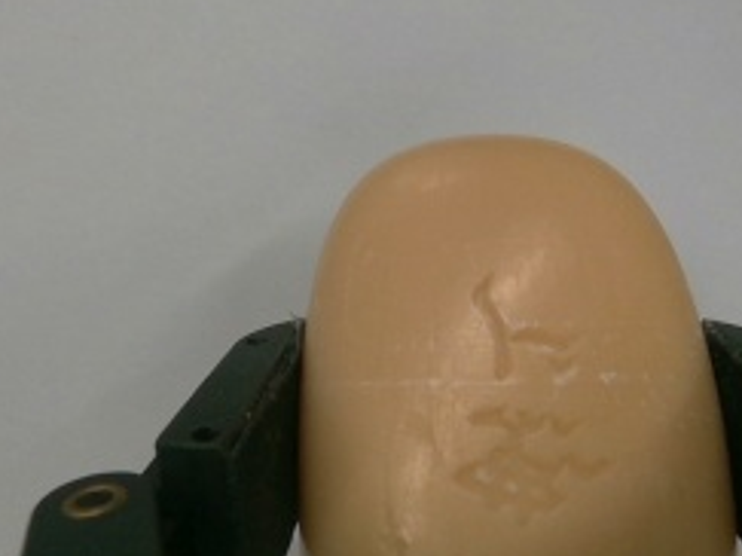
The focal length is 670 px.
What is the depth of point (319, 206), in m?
0.18
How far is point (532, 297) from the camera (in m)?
0.08
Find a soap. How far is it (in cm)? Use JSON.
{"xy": [517, 514], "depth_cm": 7.3}
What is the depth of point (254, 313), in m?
0.16
